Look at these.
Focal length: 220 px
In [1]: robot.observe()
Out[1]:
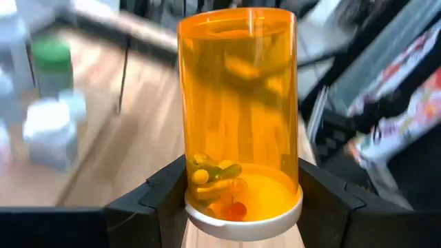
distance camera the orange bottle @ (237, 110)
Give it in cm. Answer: 7.1
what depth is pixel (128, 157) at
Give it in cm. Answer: 39.5
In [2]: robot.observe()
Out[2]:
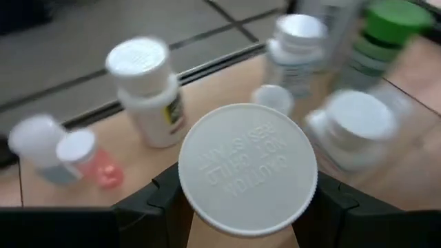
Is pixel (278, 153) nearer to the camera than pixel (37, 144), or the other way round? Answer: pixel (278, 153)
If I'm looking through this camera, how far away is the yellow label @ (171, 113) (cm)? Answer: 19.5
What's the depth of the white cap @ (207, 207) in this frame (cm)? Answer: 6.5
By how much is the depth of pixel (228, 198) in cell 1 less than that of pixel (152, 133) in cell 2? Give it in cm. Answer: 13.2
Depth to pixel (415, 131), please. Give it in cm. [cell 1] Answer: 198.1
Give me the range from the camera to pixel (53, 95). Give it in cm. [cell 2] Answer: 149.9
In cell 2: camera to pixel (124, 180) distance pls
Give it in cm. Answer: 20.8
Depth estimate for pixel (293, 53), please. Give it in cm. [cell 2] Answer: 20.9
